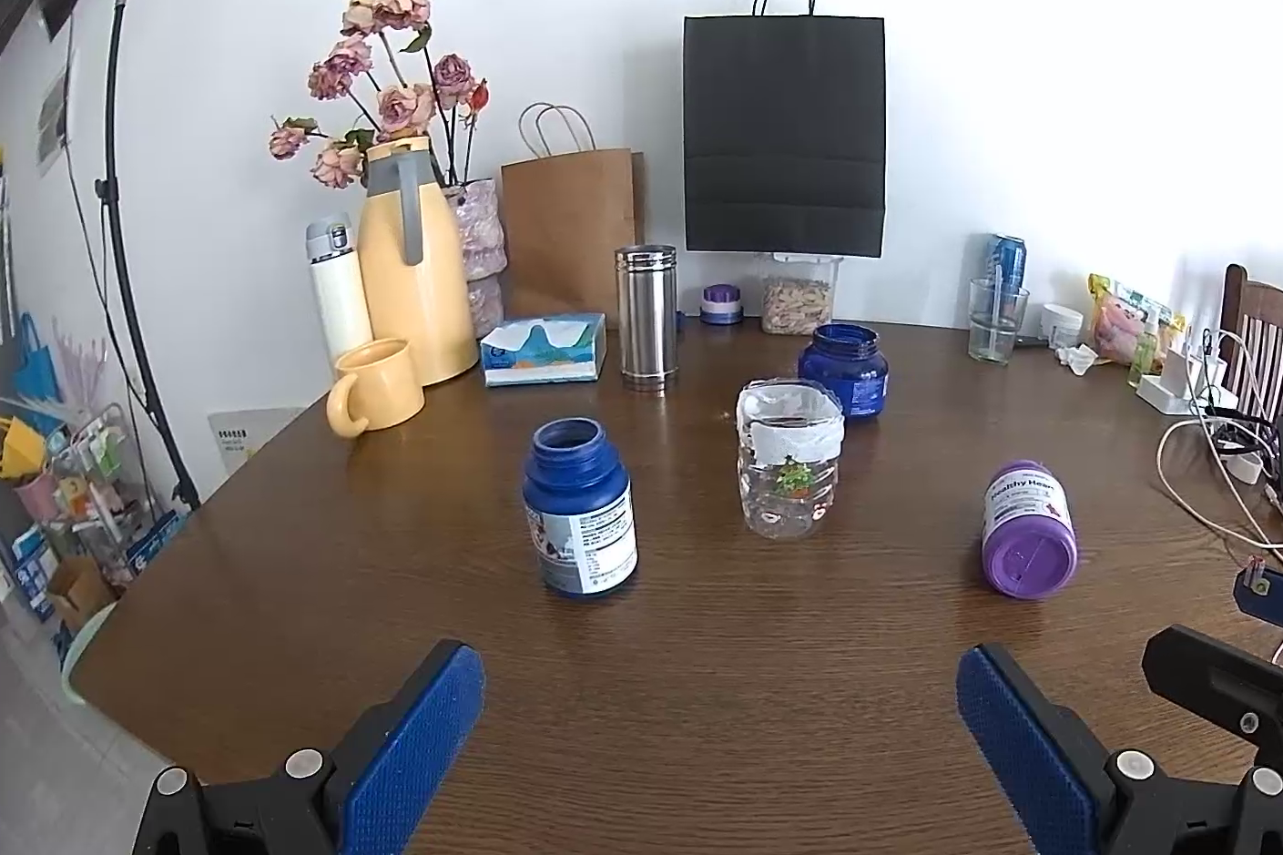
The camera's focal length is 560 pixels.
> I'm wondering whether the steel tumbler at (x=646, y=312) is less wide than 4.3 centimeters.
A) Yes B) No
B
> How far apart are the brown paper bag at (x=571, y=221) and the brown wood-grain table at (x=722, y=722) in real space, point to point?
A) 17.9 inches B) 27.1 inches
B
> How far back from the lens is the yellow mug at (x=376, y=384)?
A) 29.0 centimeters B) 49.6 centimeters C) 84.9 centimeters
B
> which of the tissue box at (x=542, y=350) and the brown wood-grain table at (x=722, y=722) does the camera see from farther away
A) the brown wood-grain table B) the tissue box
B
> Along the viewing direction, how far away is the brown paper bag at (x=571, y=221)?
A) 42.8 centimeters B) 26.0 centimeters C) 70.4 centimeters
C
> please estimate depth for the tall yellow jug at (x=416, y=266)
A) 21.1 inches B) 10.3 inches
A
